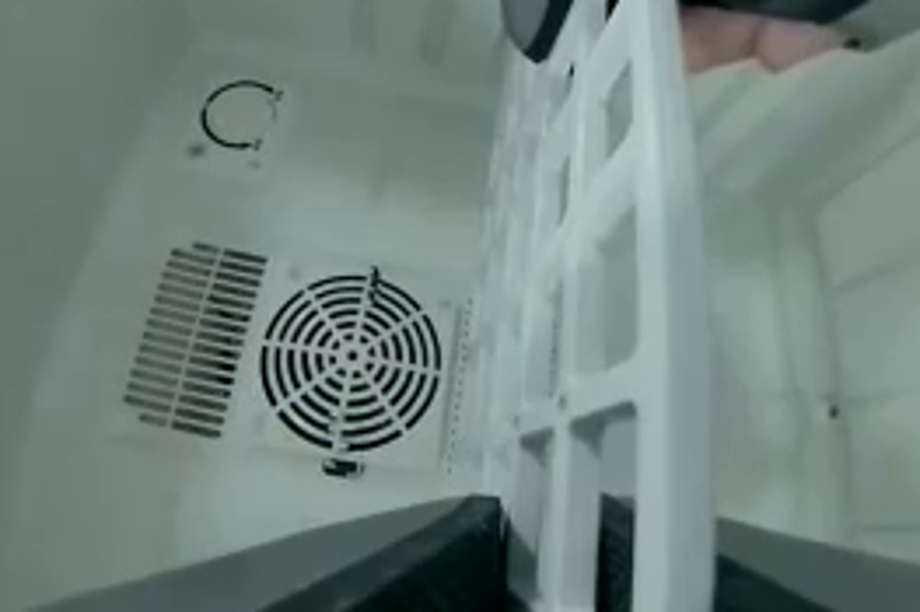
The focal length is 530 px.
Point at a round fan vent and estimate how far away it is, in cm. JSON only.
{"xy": [351, 351], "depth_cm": 24.2}
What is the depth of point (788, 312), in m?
0.31
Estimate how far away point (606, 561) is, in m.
0.09
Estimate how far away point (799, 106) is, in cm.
30.2
